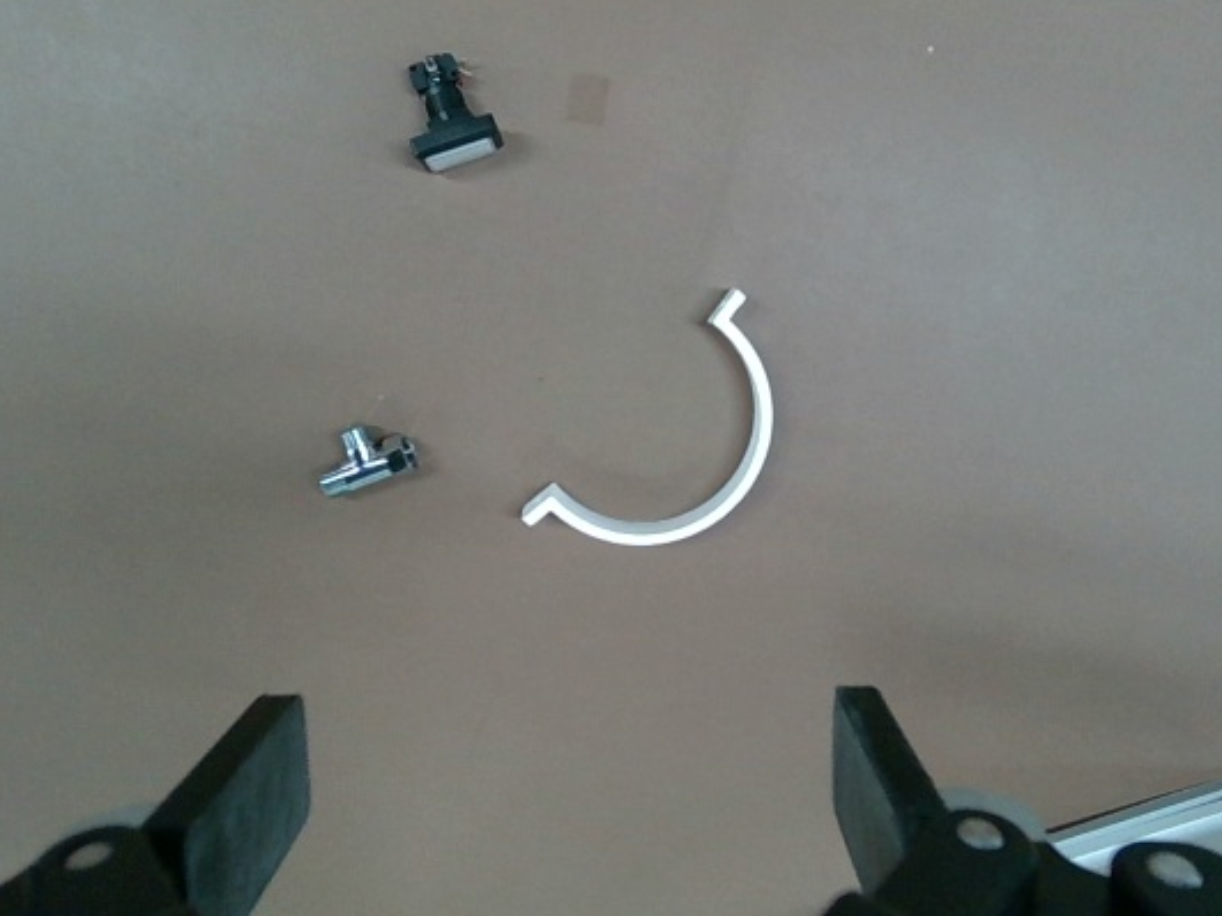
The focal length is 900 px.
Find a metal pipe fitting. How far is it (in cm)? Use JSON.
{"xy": [367, 463], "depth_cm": 54.7}
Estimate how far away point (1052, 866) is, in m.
0.103
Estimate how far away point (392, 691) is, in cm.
58.0
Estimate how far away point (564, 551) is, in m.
0.576
